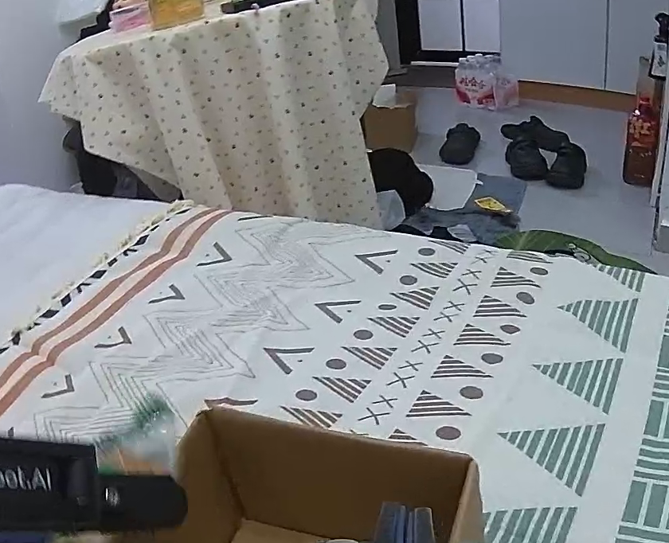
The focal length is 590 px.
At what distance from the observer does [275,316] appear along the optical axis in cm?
56.5

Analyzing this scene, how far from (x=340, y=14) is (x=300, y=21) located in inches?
3.65

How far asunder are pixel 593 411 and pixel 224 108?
0.672m

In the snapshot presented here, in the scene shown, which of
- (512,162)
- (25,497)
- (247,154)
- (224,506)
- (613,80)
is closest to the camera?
(25,497)

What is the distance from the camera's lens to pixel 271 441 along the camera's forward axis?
299mm

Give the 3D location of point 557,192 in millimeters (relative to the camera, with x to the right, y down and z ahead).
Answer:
(659, -254, 1689)

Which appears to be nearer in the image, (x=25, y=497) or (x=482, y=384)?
(x=25, y=497)

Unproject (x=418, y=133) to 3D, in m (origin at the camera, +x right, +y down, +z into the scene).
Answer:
(0.310, -0.536, 2.231)

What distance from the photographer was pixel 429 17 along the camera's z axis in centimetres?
307.3

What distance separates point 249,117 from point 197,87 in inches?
3.81

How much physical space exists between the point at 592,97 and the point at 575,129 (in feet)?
1.177

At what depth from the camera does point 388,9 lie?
311.3 centimetres

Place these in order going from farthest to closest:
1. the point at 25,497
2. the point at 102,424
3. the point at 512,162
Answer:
the point at 512,162 > the point at 102,424 > the point at 25,497

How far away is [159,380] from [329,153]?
1.765 ft

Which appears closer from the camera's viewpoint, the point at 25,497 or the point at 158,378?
the point at 25,497

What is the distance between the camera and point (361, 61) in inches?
37.42

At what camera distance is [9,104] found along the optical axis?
144.5 cm

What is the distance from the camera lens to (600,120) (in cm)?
219.6

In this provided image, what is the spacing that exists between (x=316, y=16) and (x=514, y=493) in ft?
2.427

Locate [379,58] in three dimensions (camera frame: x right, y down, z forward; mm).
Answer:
(68, -369, 976)

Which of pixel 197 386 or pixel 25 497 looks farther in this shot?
pixel 197 386

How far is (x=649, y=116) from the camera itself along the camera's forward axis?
156.8 centimetres

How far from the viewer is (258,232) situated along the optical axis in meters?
0.705
